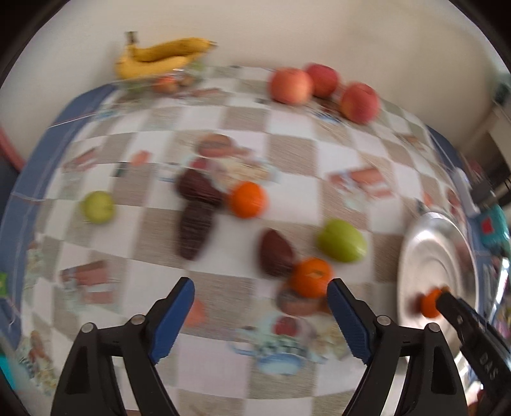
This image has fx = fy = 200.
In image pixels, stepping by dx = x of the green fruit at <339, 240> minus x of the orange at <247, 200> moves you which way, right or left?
right
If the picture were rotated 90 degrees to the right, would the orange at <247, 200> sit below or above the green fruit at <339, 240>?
above
